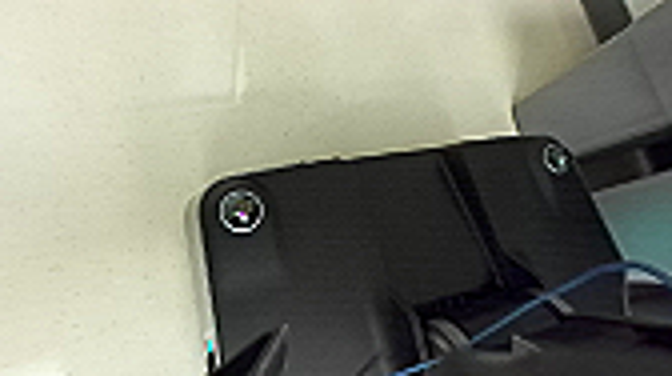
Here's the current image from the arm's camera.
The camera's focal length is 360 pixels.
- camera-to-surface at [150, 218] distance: 0.702 meters
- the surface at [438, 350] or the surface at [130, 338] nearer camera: the surface at [438, 350]
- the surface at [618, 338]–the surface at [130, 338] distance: 0.709 meters
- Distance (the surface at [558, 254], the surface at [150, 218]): 0.724 meters
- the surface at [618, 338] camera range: 0.274 meters
